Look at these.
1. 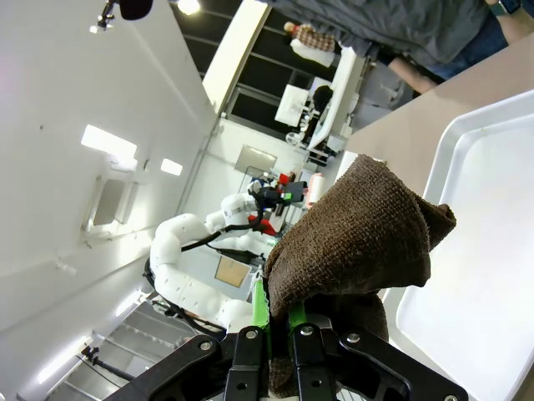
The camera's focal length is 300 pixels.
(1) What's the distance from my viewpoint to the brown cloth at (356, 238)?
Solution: Roughly 10 centimetres from the viewpoint.
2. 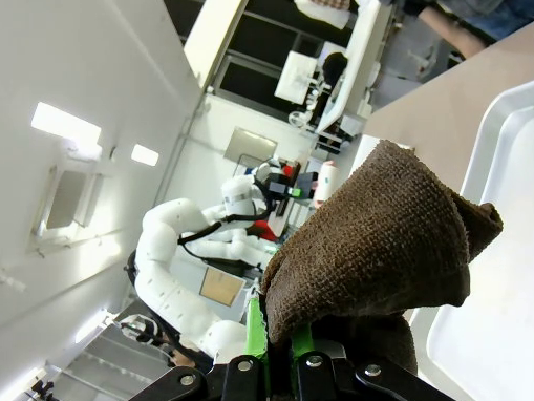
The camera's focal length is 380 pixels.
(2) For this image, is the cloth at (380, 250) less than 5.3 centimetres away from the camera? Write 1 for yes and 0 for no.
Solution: 0
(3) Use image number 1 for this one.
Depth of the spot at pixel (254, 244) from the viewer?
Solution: Depth: 246 centimetres.
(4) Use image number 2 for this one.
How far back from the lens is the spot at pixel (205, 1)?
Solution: Around 551 centimetres.
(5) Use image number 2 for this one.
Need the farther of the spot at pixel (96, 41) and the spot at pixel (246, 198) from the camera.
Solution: I'd go with the spot at pixel (96, 41).
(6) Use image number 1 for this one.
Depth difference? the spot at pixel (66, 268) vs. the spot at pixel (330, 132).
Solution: Estimated 53 centimetres.
